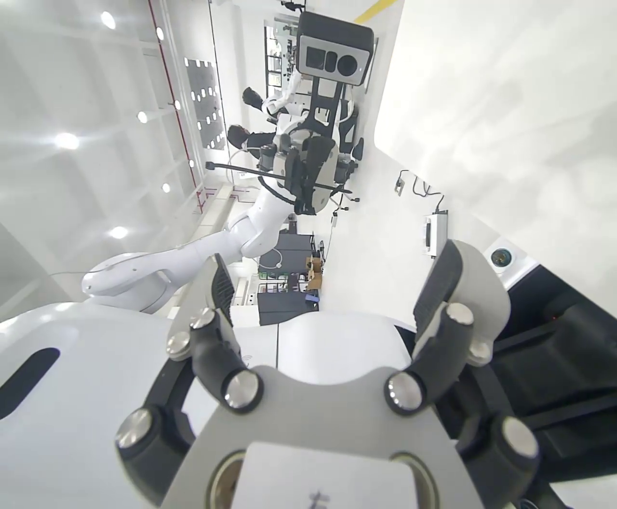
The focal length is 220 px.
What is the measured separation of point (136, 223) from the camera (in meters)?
4.681

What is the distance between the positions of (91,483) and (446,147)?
0.568 metres

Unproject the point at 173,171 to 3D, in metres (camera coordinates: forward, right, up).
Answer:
(5.698, -4.080, 1.772)

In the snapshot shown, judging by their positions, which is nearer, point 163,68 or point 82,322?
point 82,322

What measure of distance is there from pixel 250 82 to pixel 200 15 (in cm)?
167.1

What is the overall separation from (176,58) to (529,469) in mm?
8315

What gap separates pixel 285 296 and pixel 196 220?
4193 mm

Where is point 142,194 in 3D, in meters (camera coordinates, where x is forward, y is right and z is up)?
(4.832, -4.148, 0.980)

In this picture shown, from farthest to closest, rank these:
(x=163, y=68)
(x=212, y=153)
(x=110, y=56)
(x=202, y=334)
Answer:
(x=212, y=153), (x=163, y=68), (x=110, y=56), (x=202, y=334)

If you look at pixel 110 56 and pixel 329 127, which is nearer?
pixel 329 127

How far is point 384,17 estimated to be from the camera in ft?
6.784

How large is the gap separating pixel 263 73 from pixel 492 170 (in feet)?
23.968

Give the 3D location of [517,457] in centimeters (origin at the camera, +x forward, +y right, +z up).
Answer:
(5.0, 4.5, -5.2)

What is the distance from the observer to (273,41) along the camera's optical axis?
17.755ft

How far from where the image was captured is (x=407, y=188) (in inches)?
64.86

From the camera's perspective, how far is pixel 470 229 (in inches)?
42.45

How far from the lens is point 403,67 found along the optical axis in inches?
18.49

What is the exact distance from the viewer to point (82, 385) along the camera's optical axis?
0.788 feet

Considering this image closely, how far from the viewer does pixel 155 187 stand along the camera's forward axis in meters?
5.177

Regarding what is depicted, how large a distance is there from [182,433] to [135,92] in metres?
6.965

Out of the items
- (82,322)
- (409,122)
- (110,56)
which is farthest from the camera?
(110,56)

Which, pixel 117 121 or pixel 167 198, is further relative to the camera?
pixel 167 198

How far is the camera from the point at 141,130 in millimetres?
4844
